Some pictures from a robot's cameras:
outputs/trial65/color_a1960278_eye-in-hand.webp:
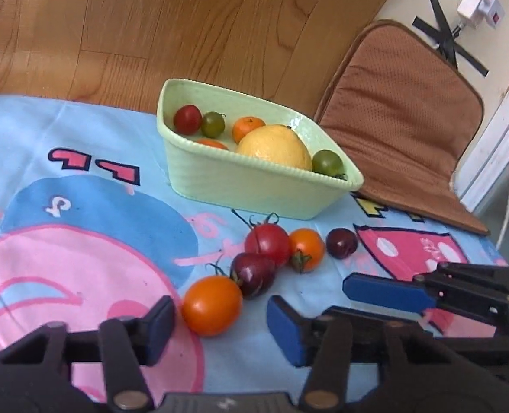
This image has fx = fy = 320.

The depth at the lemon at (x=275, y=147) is 24.2 centimetres.
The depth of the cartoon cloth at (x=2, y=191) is 17.1 centimetres.
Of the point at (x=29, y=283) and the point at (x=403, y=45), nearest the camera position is the point at (x=29, y=283).
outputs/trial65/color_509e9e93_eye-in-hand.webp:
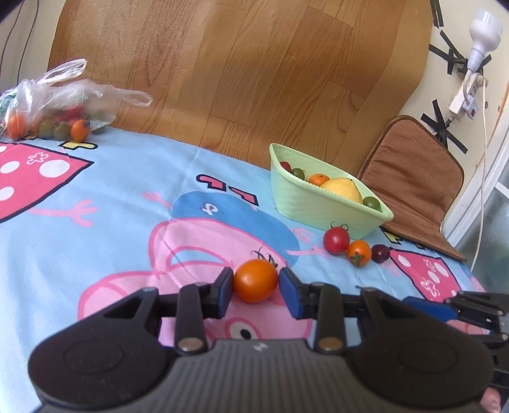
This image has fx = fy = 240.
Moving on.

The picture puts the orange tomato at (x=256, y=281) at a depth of 14.0 centimetres.
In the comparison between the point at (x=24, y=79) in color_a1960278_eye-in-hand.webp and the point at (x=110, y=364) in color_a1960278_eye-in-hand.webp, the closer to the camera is the point at (x=110, y=364) in color_a1960278_eye-in-hand.webp.
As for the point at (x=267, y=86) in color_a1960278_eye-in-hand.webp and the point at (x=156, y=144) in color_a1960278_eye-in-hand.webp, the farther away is the point at (x=267, y=86) in color_a1960278_eye-in-hand.webp.
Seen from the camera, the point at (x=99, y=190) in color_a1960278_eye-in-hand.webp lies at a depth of 21.0 centimetres.
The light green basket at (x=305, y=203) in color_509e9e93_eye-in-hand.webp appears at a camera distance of 26.2 centimetres.
